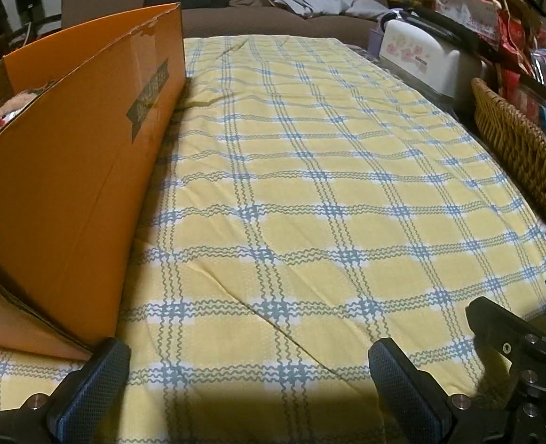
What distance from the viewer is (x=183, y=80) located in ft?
0.889

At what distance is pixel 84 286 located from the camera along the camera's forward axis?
0.281ft

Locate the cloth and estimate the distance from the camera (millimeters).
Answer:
(280, 207), 167 millimeters

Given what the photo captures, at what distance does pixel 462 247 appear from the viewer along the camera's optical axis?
15.9 cm

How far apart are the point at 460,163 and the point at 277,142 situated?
170mm

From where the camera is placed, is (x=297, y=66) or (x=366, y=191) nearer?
(x=366, y=191)

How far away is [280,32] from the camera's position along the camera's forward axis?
93.0 centimetres

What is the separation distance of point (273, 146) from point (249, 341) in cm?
14.6

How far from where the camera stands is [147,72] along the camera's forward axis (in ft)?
0.507

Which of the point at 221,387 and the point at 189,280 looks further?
the point at 189,280

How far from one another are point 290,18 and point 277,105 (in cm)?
99.4

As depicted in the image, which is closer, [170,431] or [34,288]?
[34,288]

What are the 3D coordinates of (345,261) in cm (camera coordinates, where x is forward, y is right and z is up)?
(14.5, 3.8, -2.0)

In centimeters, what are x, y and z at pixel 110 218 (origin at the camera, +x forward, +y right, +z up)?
(11.3, -7.1, 0.3)

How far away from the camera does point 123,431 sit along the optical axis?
7.8cm

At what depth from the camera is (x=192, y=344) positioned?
10.8 centimetres

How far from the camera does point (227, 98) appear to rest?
0.890 feet

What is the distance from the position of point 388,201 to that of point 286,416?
0.472 ft
